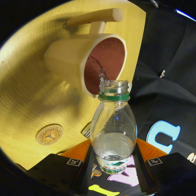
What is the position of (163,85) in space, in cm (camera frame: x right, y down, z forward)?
(70.8, -17.2, 77.5)

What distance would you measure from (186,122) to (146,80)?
2.206ft

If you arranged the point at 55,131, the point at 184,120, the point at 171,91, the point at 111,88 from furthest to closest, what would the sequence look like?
the point at 171,91 > the point at 184,120 > the point at 55,131 > the point at 111,88

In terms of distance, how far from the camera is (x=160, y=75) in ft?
2.618

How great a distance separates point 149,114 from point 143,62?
0.657m

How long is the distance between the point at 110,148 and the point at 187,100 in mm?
1138

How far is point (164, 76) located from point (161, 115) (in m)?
0.536

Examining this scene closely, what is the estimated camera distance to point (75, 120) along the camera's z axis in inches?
11.51

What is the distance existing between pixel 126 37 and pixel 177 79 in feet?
2.921

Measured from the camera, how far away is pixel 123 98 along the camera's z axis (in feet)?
0.276

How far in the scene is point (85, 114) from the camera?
338 millimetres

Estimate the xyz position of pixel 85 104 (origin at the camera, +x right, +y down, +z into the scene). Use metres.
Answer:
(-0.044, 0.024, 0.308)

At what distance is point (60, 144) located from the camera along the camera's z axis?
0.262 m

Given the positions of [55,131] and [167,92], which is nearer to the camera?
[55,131]

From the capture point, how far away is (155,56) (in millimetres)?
695

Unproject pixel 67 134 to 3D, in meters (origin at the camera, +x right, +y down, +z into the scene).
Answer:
(-0.115, 0.142, 0.279)

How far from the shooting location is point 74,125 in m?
0.301

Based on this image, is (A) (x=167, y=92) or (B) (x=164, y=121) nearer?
(B) (x=164, y=121)

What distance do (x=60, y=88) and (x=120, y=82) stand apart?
147mm

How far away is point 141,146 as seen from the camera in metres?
0.091

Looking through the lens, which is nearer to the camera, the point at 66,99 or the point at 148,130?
the point at 66,99

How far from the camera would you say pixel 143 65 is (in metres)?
0.852

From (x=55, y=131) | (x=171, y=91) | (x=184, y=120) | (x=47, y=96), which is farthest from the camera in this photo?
(x=171, y=91)
